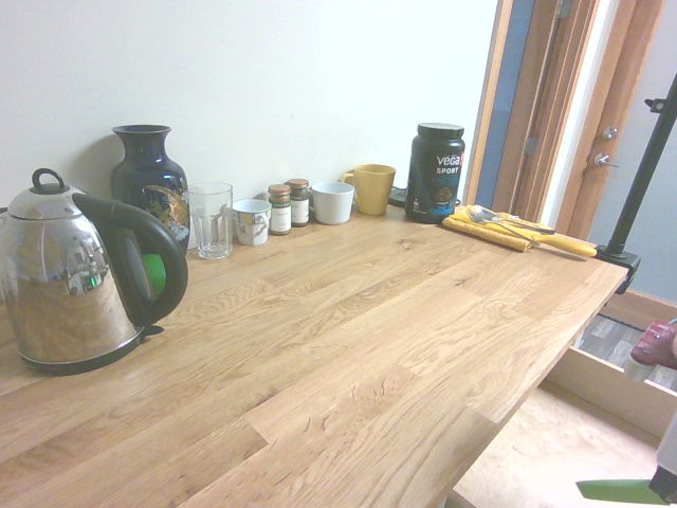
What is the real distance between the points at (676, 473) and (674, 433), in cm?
3.9
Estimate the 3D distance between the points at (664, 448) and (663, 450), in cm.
0.2
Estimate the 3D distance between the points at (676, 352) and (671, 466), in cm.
11.0
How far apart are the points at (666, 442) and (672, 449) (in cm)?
0.6
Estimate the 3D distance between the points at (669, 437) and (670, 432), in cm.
0.5
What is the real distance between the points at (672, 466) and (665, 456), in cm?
0.9
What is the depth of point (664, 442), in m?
0.38
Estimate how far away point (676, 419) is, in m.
0.37
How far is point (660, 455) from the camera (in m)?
0.38
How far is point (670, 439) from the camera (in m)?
0.37
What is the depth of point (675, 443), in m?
0.37
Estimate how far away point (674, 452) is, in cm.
37.0
